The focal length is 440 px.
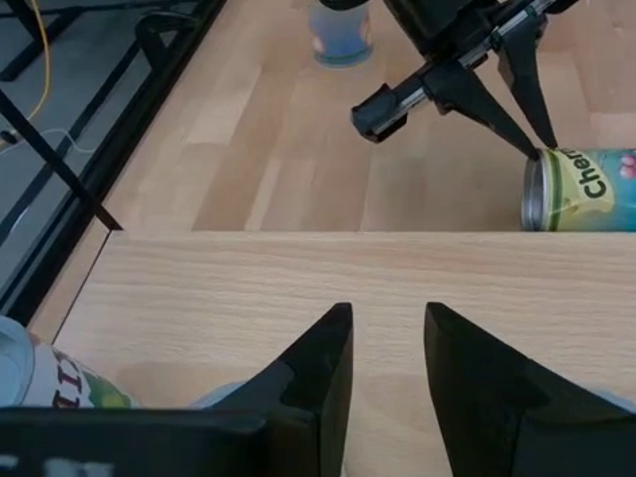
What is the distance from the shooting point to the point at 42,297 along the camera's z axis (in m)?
0.35

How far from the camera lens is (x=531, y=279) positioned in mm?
237

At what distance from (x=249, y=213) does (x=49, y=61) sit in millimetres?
2702

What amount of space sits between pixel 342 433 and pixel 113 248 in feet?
0.89

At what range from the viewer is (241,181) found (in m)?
0.39

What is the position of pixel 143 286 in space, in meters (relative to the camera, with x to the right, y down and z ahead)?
(-0.111, 0.031, 0.285)

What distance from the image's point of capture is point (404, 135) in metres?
0.39

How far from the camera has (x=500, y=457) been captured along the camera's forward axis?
62mm

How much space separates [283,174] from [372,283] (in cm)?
17.0

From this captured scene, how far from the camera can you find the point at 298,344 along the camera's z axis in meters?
0.08

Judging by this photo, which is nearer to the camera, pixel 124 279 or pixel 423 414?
pixel 423 414

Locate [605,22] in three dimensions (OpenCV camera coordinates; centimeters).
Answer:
(30.8, -23.2, 44.6)

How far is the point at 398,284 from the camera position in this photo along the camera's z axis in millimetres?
251

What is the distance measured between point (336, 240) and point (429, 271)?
0.204 ft

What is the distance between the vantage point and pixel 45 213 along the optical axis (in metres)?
1.75

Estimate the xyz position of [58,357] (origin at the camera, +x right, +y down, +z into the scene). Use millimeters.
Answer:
(-105, 48, 182)

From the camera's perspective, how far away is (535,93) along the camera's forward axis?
0.27 metres

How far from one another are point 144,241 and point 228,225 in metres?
0.07

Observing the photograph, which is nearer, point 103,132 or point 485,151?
point 485,151

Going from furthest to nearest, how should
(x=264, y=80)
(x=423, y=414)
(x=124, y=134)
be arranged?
(x=264, y=80) > (x=124, y=134) > (x=423, y=414)

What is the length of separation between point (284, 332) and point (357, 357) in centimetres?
4.4

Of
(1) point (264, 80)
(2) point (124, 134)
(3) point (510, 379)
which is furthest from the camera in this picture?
(1) point (264, 80)
